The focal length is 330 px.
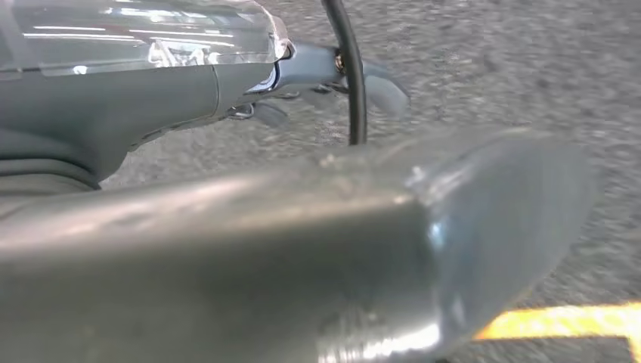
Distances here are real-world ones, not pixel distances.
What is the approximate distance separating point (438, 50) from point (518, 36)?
0.15m

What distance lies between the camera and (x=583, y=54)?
58.3 cm

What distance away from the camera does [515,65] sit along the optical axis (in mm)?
622

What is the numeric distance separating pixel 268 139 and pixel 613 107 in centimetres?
68.7

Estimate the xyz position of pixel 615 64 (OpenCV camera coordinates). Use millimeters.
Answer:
(514, -210, 565)

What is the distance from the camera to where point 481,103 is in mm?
639

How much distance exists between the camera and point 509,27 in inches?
24.81

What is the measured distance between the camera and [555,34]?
60.1 centimetres

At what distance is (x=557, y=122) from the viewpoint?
0.59 meters

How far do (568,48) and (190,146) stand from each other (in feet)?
2.91

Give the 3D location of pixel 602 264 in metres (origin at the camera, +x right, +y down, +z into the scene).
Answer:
(0.479, 0.137, 0.551)

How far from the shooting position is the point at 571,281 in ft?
1.85

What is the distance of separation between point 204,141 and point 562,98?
81.6 centimetres

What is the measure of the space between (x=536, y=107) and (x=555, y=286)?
329 mm

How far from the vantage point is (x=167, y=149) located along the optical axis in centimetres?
93.2

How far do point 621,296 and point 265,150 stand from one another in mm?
748

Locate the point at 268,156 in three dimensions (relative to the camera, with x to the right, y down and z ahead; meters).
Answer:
(-0.132, -0.068, 0.807)

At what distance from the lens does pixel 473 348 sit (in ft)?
2.01
